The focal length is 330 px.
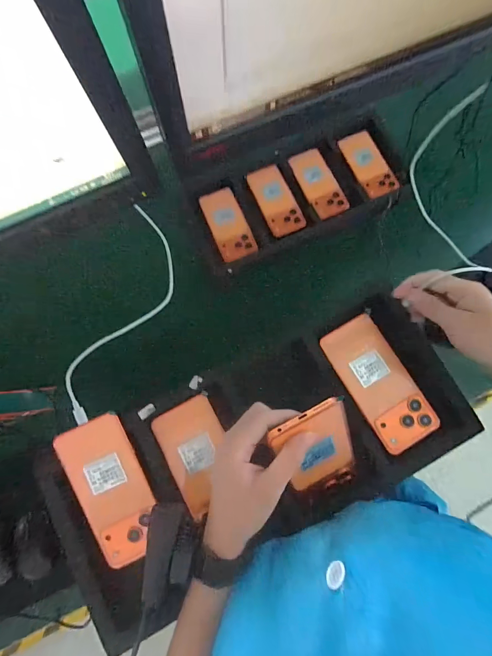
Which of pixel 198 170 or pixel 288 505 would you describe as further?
pixel 198 170

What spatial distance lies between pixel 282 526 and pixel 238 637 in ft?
0.38

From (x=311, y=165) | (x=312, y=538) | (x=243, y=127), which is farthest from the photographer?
(x=311, y=165)

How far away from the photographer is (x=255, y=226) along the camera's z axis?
27.17 inches

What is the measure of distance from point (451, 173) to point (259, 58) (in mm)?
634

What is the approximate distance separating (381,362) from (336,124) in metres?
0.56

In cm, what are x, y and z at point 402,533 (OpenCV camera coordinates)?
(14.5, 19.1, 30.6)

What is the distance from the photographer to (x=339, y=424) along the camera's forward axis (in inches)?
12.50

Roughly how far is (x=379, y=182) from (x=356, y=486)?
1.989ft

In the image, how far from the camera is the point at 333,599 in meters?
0.25

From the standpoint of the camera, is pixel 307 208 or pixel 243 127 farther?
pixel 307 208

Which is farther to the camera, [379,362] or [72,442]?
[379,362]

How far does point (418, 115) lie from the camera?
0.65 metres

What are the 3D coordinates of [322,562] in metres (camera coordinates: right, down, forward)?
(0.065, 0.199, 0.279)

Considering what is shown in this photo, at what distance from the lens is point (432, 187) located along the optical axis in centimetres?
68.0

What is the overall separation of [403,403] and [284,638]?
0.27 m

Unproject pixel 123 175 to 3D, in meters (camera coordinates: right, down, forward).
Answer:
(-0.081, -0.102, 0.220)

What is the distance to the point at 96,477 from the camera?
1.218 feet

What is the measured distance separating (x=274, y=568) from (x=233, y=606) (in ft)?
0.14

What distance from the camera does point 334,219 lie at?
2.197 feet

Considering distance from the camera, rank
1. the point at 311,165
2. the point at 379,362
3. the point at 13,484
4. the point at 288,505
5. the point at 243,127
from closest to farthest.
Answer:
the point at 243,127, the point at 288,505, the point at 379,362, the point at 13,484, the point at 311,165

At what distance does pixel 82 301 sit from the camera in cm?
42.3

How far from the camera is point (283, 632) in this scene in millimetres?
245
